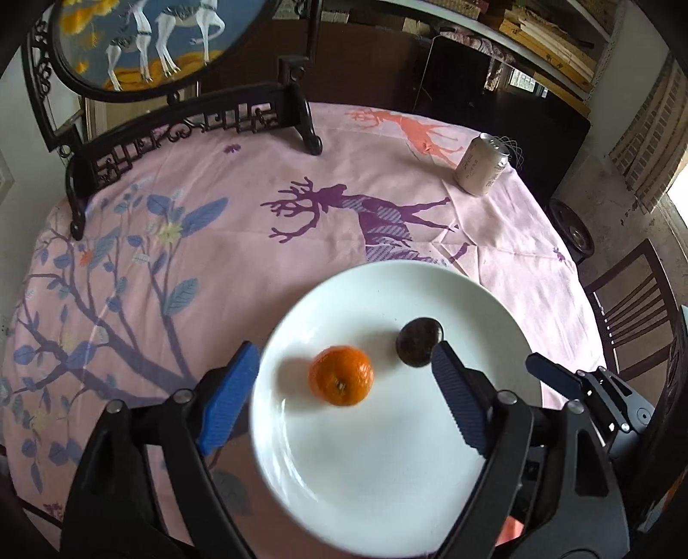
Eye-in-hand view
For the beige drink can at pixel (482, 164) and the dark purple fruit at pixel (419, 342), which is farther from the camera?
The beige drink can is further away.
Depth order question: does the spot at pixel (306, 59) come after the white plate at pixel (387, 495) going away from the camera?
Yes.
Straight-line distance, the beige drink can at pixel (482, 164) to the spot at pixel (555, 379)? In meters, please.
About 0.303 m, straight-line.
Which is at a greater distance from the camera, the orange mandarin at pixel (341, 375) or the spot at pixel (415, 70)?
The spot at pixel (415, 70) sits farther back.
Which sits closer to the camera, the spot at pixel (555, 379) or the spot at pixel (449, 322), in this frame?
Pretty sure it's the spot at pixel (555, 379).
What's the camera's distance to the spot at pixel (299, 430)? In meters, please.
The spot at pixel (299, 430) sits about 0.167 m away.
